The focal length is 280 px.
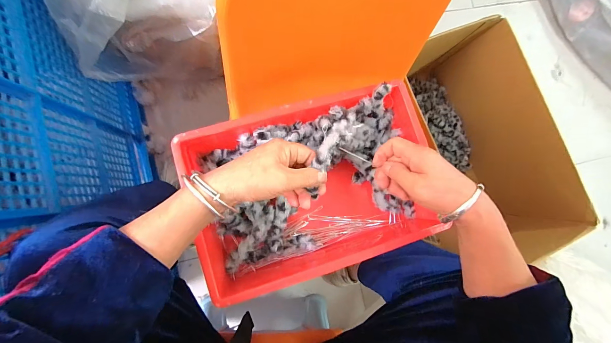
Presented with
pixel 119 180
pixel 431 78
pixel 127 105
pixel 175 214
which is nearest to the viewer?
pixel 175 214

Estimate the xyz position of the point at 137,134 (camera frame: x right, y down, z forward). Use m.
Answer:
(-0.438, -0.095, 0.729)

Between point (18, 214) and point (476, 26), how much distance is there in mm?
874

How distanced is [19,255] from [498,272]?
503mm

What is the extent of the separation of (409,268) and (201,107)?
667 mm

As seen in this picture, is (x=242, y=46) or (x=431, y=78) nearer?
(x=242, y=46)

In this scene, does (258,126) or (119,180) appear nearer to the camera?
(258,126)

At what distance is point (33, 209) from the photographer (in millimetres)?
365

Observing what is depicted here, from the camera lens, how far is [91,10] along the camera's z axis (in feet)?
1.369

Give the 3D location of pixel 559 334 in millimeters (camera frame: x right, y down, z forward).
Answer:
(266, 171, 292)

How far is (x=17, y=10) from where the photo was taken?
41.3 cm

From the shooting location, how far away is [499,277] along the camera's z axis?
12.18 inches

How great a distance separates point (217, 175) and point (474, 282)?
0.321m

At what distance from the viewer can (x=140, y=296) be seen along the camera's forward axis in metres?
0.273

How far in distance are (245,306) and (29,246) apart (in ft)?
1.789

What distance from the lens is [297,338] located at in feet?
1.815

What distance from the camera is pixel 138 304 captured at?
27.5 centimetres

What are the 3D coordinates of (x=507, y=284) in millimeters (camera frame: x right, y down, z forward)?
(221, 124, 306)

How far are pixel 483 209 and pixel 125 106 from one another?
78.4 cm

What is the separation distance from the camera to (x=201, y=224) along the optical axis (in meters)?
0.300

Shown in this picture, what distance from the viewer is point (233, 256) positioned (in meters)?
0.432

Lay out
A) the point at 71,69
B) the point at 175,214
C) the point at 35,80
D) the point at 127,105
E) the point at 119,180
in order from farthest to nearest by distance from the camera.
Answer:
1. the point at 127,105
2. the point at 119,180
3. the point at 71,69
4. the point at 35,80
5. the point at 175,214

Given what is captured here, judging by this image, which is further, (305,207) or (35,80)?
(35,80)
